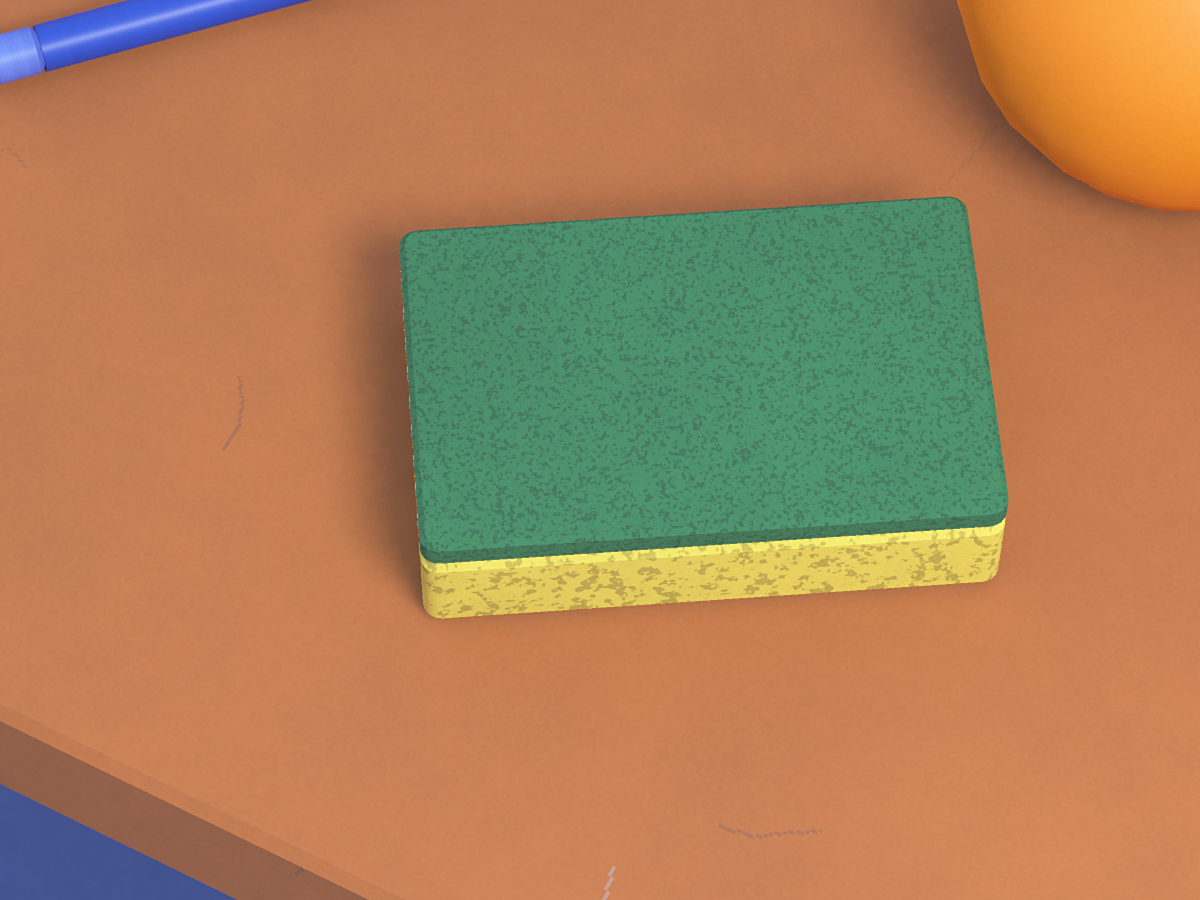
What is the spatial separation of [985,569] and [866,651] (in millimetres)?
24

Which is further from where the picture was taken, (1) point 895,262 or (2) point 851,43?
(2) point 851,43

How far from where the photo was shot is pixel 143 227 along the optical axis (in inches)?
32.52

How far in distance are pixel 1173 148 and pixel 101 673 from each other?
0.20 metres

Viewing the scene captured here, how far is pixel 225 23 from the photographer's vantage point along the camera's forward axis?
846mm

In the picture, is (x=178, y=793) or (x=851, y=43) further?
(x=851, y=43)

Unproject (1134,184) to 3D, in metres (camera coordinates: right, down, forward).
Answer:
(0.091, -0.045, 0.796)

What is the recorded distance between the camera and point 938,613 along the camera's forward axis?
78.6 centimetres

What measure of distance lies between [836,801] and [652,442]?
66mm

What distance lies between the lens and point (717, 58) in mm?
845

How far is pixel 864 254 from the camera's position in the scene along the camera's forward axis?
0.79 metres

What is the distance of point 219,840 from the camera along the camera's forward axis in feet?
2.53

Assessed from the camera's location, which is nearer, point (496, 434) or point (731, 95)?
point (496, 434)

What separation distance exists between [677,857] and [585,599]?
1.89 inches

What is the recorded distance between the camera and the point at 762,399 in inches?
30.63

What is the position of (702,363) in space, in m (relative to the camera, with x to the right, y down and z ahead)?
(0.017, -0.014, 0.782)

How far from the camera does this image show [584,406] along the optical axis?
2.550ft

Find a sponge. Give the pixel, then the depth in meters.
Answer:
[700, 407], 0.777 meters
